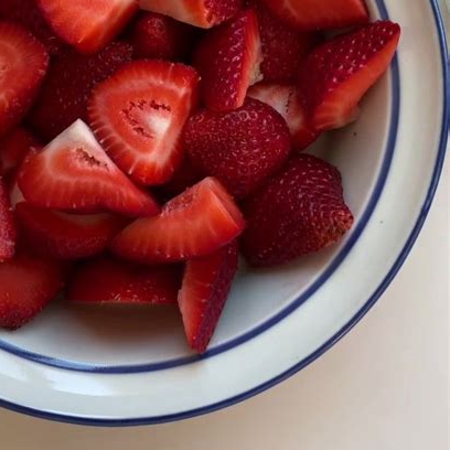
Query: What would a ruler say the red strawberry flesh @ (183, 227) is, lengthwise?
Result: 1.3 inches
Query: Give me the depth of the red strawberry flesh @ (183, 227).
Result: 13.7 inches
